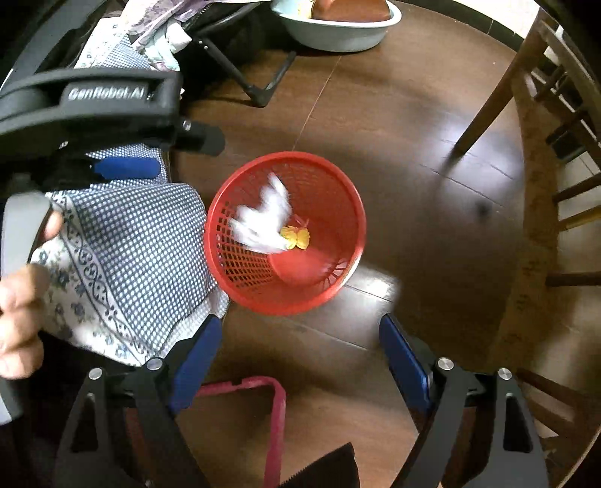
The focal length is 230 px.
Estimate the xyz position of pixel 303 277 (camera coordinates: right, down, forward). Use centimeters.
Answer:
(0.3, 4.1, 43.2)

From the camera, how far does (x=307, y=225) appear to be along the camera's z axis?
437 millimetres

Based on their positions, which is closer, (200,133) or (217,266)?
(200,133)

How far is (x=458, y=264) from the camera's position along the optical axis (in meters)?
0.40

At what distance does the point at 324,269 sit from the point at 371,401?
0.29 metres

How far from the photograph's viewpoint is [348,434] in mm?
391

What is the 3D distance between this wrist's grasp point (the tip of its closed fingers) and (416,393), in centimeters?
7.6

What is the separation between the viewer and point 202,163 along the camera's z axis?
519 millimetres

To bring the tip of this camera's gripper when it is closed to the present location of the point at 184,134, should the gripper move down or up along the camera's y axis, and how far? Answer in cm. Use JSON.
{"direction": "up", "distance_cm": 9.7}

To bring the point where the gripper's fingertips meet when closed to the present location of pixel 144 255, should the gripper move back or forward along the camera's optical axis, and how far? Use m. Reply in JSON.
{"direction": "forward", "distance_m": 0.078}

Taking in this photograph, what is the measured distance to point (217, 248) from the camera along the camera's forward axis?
30.5 centimetres

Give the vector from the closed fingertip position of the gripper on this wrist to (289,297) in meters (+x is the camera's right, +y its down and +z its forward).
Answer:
(-0.018, 0.020, 0.184)

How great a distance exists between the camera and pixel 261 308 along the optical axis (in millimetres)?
261

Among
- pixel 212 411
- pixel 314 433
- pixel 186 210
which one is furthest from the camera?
pixel 212 411

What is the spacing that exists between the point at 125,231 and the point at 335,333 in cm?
38.4

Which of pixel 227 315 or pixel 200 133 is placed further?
pixel 227 315

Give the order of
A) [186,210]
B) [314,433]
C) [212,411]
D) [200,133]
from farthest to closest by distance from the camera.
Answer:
[212,411] → [314,433] → [186,210] → [200,133]

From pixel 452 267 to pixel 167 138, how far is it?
0.49 metres

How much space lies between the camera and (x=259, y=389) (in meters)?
0.43

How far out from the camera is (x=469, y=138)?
35.6 cm

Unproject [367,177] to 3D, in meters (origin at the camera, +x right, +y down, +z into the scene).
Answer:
(0.135, -0.161, 0.446)

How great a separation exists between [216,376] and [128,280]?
37.5cm

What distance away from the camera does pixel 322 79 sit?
49.1cm

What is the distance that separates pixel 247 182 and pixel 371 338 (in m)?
0.35

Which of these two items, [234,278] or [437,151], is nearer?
[234,278]

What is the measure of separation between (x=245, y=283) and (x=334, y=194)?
0.581 feet

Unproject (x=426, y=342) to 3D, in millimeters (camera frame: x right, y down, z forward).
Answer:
(250, 173, 392)
